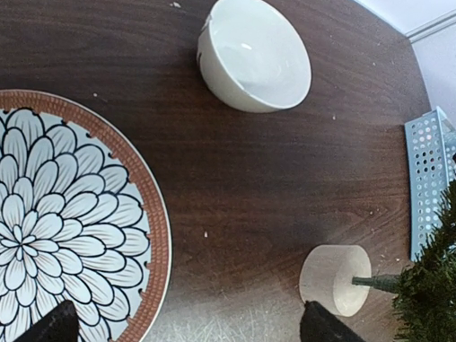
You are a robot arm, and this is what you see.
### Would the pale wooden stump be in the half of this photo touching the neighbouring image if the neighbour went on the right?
yes

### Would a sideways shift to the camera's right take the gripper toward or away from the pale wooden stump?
toward

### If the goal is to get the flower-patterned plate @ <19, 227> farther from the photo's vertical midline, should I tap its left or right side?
right

